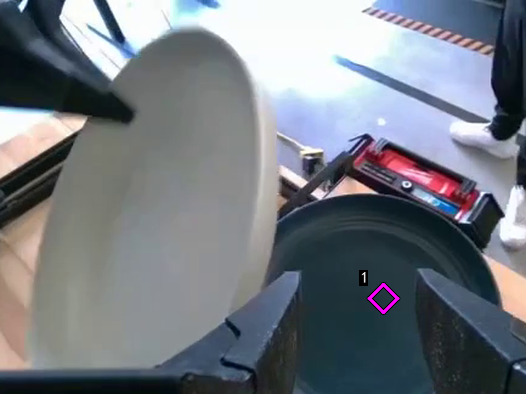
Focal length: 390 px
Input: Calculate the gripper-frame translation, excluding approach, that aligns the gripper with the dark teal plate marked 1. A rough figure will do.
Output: Right: 4cm, down: 11cm.
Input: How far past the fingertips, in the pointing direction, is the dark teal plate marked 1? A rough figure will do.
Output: 17cm.
